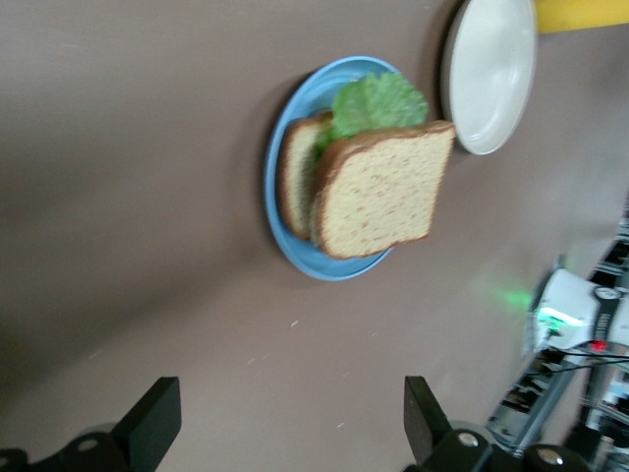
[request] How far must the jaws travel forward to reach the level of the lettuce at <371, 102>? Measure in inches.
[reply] 6.4 inches
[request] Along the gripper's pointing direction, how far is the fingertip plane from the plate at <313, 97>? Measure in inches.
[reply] 6.3 inches
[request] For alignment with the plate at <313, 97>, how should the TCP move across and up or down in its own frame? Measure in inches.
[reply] 0.2 inches right, then 6.5 inches up
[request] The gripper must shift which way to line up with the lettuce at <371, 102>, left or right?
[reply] right
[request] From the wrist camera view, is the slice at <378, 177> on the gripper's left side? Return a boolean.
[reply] false
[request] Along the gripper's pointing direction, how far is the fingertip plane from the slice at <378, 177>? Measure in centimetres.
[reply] 15.5 centimetres
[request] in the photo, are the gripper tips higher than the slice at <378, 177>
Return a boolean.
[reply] false
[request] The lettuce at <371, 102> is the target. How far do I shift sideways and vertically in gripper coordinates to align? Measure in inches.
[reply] 2.1 inches right, then 6.3 inches up
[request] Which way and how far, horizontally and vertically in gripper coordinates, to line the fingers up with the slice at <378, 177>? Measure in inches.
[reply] 2.4 inches right, then 3.9 inches up
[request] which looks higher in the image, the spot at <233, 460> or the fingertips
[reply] the fingertips
